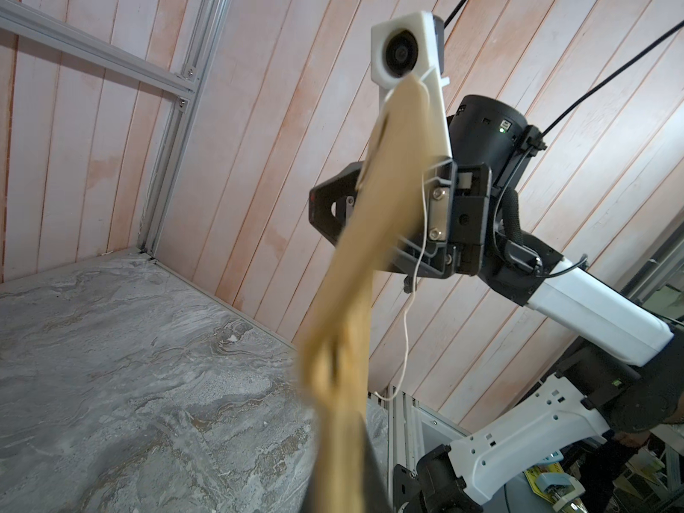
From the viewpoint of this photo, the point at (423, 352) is 72 cm away.
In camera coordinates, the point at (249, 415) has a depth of 49 cm.
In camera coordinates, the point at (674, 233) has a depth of 55 cm.
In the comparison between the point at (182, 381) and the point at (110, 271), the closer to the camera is the point at (182, 381).
